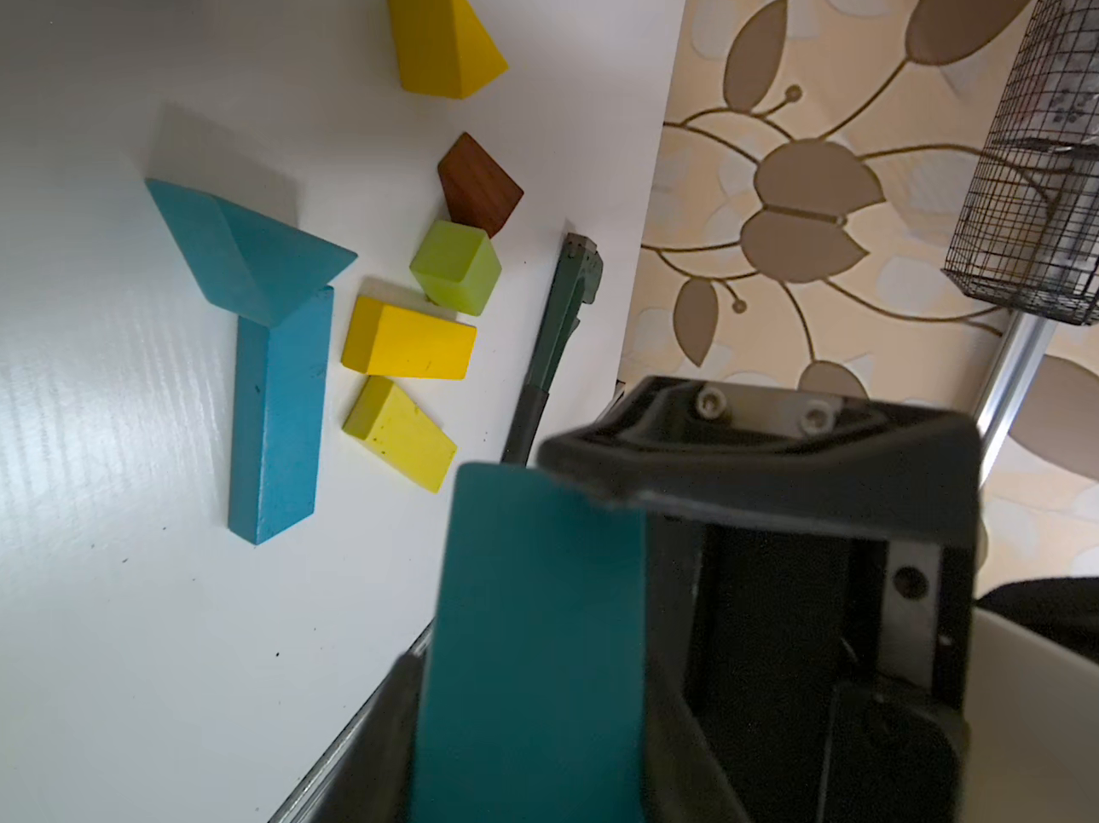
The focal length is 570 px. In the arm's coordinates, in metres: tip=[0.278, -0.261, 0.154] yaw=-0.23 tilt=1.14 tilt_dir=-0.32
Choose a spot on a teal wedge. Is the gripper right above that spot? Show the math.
Teal wedge: at (251, 250)
Going straight down, the gripper lands at: (25, 443)
Gap right in the image ≈ 0.055 m
Gap up in the image ≈ 0.033 m
Image right, in the arm's axes = (cos(yaw), sin(yaw)) = (cos(-0.23), sin(-0.23)) = (0.974, -0.228)
Image up, in the arm's axes = (-sin(yaw), cos(yaw)) = (0.228, 0.974)
Move = gap right × image right + gap up × image up = 0.055 × (0.974, -0.228) + 0.033 × (0.228, 0.974) = (0.061, 0.020) m
Goal = tip + move = (0.278, -0.261) + (0.061, 0.020) = (0.339, -0.241) m
Distance to move = √(0.061² + 0.020²) = 0.064 m
Lined up (within 0.02 m)? 0.064 ≥ 0.02, so no
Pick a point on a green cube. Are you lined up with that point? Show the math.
Green cube: at (458, 266)
Going straight down, the gripper lands at: (25, 443)
Gap right in the image ≈ 0.165 m
Gap up in the image ≈ -0.014 m (measured parallel to the ground, though from here the point appears above the landing spot)
Image right, in the arm's axes = (cos(yaw), sin(yaw)) = (cos(-0.23), sin(-0.23)) = (0.974, -0.228)
Image up, in the arm's axes = (-sin(yaw), cos(yaw)) = (0.228, 0.974)
Move = gap right × image right + gap up × image up = 0.165 × (0.974, -0.228) + (-0.014) × (0.228, 0.974) = (0.158, -0.051) m
Goal = tip + move = (0.278, -0.261) + (0.158, -0.051) = (0.436, -0.312) m
Distance to move = √(0.158² + (-0.051)²) = 0.166 m
Lined up (within 0.02 m)? 0.166 ≥ 0.02, so no
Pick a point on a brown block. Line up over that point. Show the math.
Brown block: at (478, 183)
Going straight down, the gripper lands at: (25, 443)
Gap right in the image ≈ 0.199 m
Gap up in the image ≈ 0.014 m
Image right, in the arm's axes = (cos(yaw), sin(yaw)) = (cos(-0.23), sin(-0.23)) = (0.974, -0.228)
Image up, in the arm's axes = (-sin(yaw), cos(yaw)) = (0.228, 0.974)
Move = gap right × image right + gap up × image up = 0.199 × (0.974, -0.228) + 0.014 × (0.228, 0.974) = (0.197, -0.032) m
Goal = tip + move = (0.278, -0.261) + (0.197, -0.032) = (0.475, -0.293) m
Distance to move = √(0.197² + (-0.032)²) = 0.200 m
Lined up to begin with (within 0.02 m)? 0.200 ≥ 0.02, so no
